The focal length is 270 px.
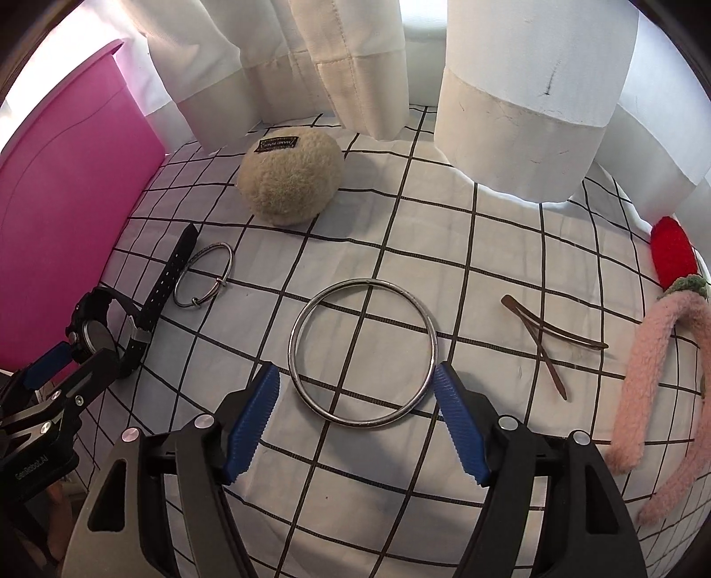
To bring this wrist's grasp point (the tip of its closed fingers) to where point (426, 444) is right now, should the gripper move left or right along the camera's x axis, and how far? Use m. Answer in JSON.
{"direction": "right", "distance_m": 0.031}

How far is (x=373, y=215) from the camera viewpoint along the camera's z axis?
0.523 feet

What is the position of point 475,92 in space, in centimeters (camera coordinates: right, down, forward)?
(6.3, -11.1, 10.3)

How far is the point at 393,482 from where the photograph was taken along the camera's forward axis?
0.11m

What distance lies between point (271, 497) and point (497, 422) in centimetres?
11.5

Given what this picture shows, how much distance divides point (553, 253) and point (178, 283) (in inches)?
9.84

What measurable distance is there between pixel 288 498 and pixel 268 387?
0.215 ft

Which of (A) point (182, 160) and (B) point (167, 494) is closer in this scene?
(B) point (167, 494)

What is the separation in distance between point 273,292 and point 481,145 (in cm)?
15.2

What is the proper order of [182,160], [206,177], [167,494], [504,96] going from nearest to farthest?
1. [504,96]
2. [167,494]
3. [206,177]
4. [182,160]

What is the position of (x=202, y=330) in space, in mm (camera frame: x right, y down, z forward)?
(-95, 16, 150)

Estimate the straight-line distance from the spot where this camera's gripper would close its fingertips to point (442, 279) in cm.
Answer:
6.6

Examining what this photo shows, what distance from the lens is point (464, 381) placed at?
4.72 inches

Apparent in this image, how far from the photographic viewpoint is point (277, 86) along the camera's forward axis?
17.8 centimetres

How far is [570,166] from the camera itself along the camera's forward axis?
117 millimetres

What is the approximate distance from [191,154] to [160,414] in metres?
0.27

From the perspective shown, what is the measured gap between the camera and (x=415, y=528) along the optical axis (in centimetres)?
9.7

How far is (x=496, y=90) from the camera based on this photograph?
0.09 m

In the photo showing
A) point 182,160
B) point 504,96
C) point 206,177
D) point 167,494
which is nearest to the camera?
point 504,96

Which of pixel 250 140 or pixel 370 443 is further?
pixel 250 140

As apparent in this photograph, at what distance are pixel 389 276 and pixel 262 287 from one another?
7.3 centimetres

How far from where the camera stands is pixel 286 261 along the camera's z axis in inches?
6.19

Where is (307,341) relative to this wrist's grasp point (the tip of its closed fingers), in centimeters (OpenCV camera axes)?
(-2.6, -1.7, 0.9)

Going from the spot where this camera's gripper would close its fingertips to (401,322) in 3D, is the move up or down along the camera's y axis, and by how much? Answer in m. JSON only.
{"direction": "up", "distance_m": 0.027}

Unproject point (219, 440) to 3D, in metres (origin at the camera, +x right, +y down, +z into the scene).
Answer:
(-0.041, 0.041, 0.068)

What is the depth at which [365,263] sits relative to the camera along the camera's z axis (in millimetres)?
149
